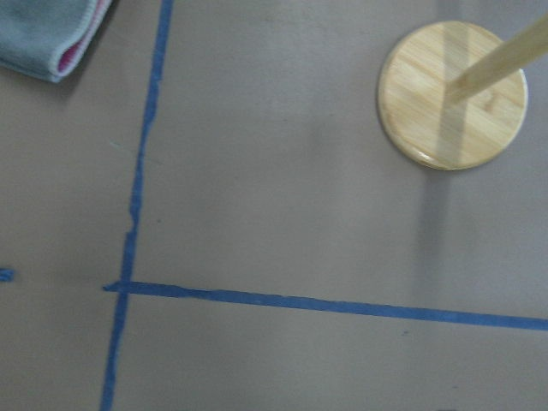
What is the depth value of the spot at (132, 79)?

Approx. 34.1 cm.

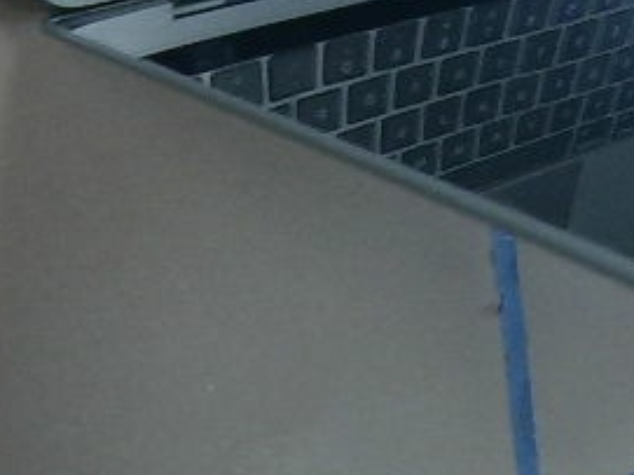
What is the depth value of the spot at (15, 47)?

Approx. 25.4 cm.

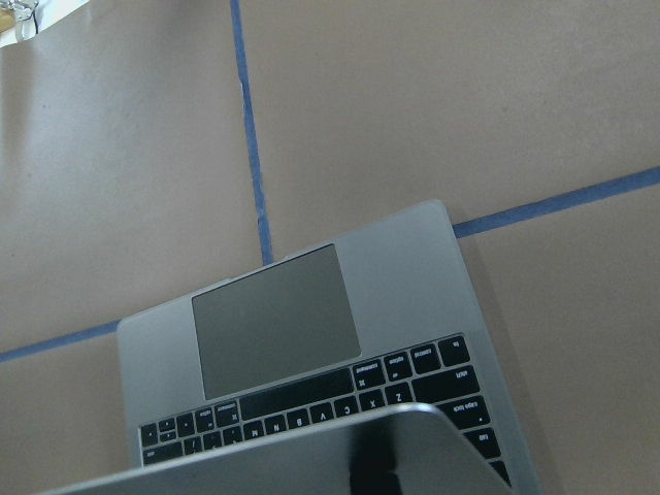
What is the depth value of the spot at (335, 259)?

Approx. 35.3 cm.

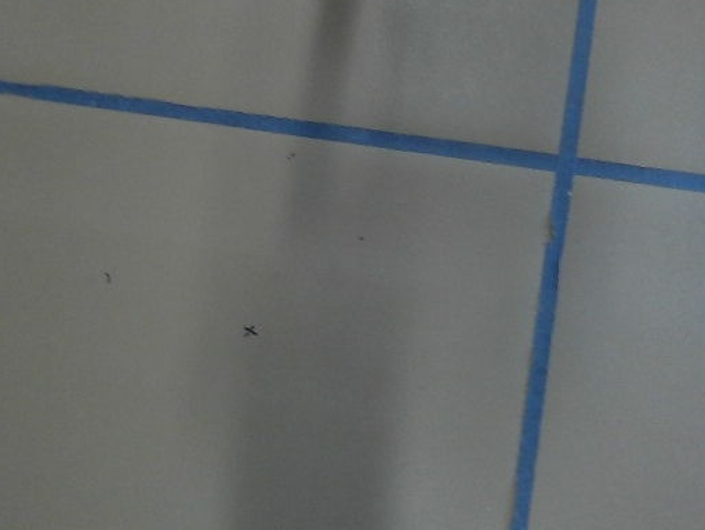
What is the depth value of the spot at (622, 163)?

Approx. 36.7 cm.

